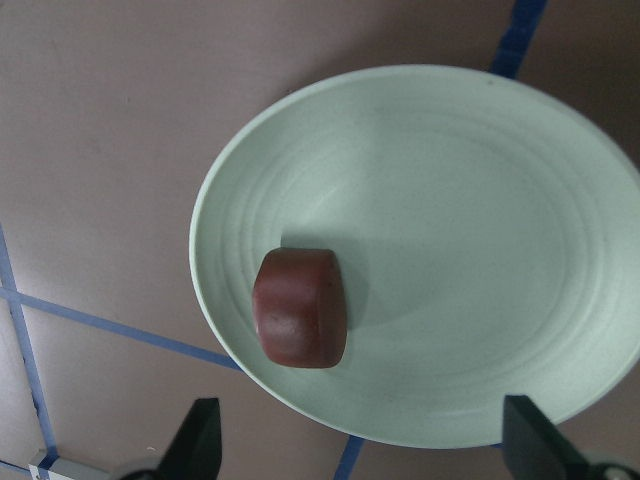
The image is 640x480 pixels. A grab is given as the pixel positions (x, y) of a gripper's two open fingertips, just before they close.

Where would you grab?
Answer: [[251, 291], [366, 299]]

